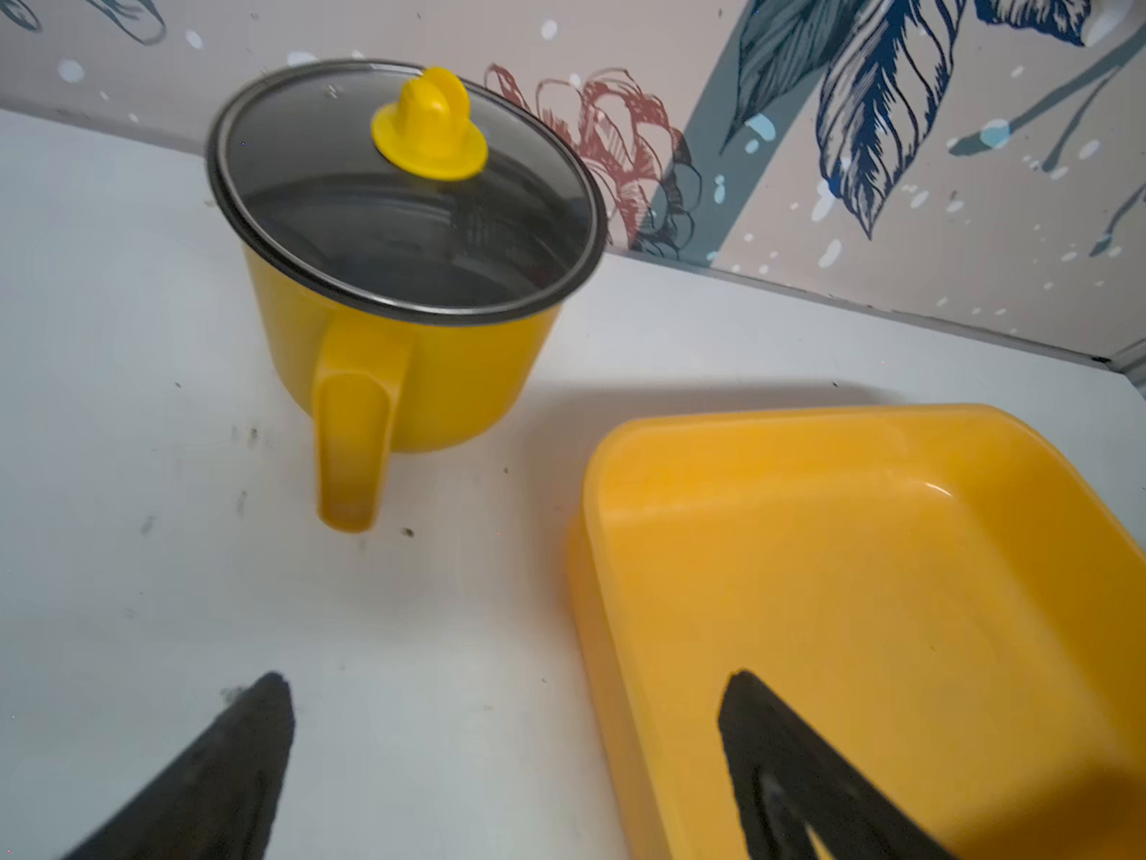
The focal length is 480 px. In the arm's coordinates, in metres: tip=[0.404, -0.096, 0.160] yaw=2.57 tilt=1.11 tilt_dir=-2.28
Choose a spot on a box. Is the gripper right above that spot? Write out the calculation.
Box: at (862, 567)
Spot straight below the gripper: (416, 745)
Offset right in the image ~ 0.275 m
Offset up in the image ~ 0.094 m
Image right, in the arm's axes = (cos(yaw), sin(yaw)) = (cos(2.57), sin(2.57)) = (-0.841, 0.541)
Image up, in the arm's axes = (-sin(yaw), cos(yaw)) = (-0.541, -0.841)
Move = offset right * image right + offset up * image up = 0.275 * (-0.841, 0.541) + 0.094 * (-0.541, -0.841) = (-0.282, 0.070) m
Goal = tip + move = (0.404, -0.096) + (-0.282, 0.070) = (0.122, -0.026) m
Distance to move = sqrt((-0.282)**2 + 0.070**2) = 0.291 m
Lined up (within 0.02 m)? 0.291 >= 0.02, so no
